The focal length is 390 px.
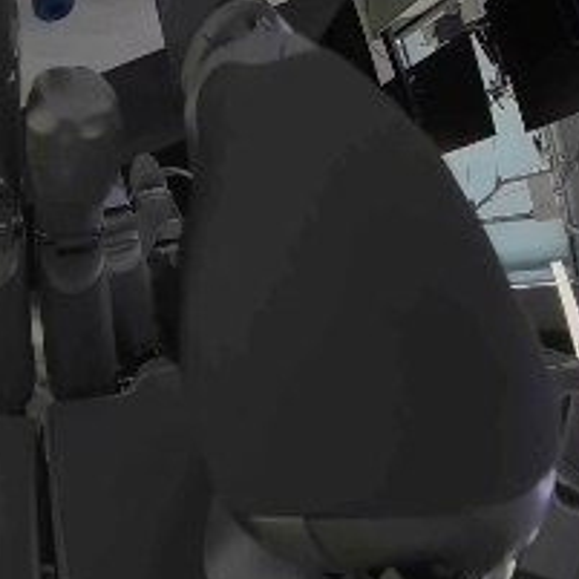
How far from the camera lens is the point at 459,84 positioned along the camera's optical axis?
136.3cm

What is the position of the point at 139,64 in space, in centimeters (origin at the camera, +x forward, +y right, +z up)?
(23.1, -10.3, 11.9)

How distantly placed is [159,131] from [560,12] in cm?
101.8

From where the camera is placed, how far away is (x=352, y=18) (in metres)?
1.275

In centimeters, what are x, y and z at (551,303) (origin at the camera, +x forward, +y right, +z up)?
(349.2, 257.8, -28.4)

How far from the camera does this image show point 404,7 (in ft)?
4.050

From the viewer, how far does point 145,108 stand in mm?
330

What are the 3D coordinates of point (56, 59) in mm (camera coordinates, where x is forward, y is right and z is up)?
(160, -122, 89)

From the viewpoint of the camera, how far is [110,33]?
162 mm

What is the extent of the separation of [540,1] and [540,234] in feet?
10.302

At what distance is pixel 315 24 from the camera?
0.323m

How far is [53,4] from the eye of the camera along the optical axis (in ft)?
0.278

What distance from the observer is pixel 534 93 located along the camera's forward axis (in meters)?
0.935

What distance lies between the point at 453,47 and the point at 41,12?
158.1cm

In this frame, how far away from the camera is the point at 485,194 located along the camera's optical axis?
3.499m
